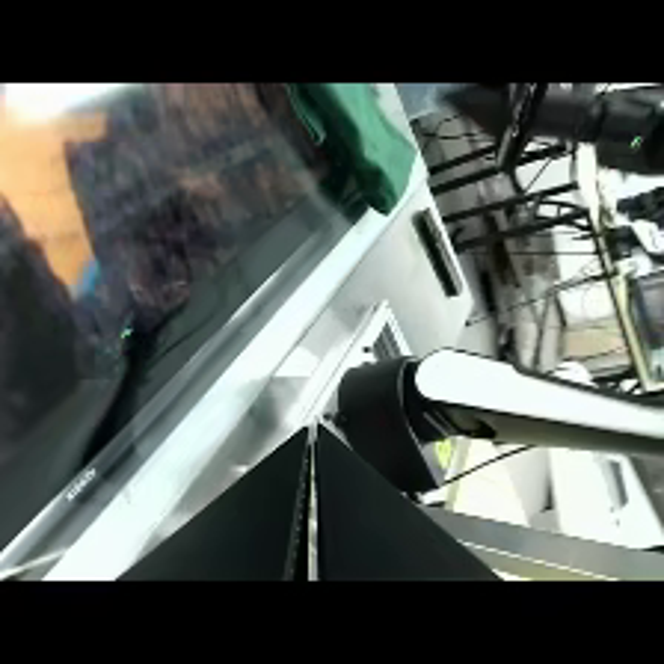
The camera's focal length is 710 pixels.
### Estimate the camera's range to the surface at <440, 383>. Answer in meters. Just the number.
0.646

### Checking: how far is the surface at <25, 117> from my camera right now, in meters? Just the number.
0.481

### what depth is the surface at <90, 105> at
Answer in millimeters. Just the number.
534

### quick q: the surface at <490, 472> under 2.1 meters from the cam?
yep

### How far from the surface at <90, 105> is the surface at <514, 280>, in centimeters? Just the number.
354.8

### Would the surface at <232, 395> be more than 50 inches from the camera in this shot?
nope

